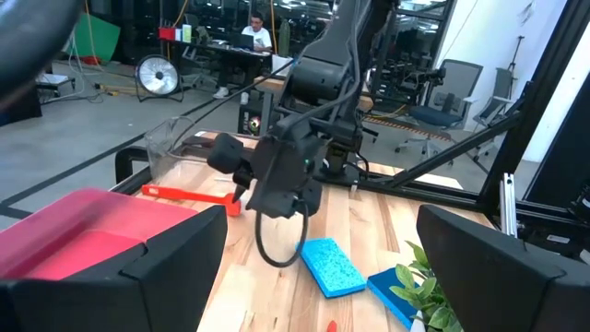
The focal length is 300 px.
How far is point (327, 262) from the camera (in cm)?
43.0
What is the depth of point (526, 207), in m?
0.688
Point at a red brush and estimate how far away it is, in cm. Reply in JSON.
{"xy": [184, 195], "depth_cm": 54.4}
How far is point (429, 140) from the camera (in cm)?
347.1
